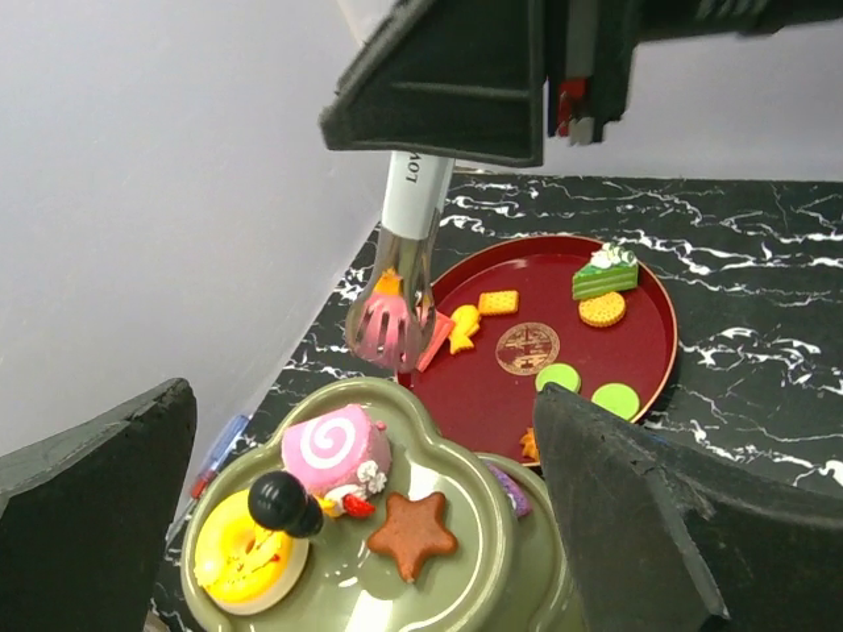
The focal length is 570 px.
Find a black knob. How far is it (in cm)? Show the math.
Location: (282, 506)
Endpoints: (265, 527), (304, 488)
Size in pixels = sqrt((304 - 265)^2 + (527 - 488)^2) = 55 px
Physical size: about 2.6 cm
Distance from the camera = focal length * physical size / size in pixels = 570 * 2.6 / 55 = 26.9 cm
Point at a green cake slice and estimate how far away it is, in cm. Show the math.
Location: (609, 275)
Endpoints: (574, 276), (637, 262)
Size in pixels = sqrt((637 - 574)^2 + (276 - 262)^2) = 65 px
Physical size: about 6.6 cm
Distance from the camera = focal length * physical size / size in pixels = 570 * 6.6 / 65 = 57.9 cm
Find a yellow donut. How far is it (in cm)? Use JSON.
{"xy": [248, 560], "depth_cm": 31.2}
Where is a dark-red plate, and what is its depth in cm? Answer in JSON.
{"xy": [477, 385], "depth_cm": 63.8}
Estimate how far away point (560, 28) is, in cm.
16.0
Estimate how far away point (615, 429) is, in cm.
10.6
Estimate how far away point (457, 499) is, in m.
0.310
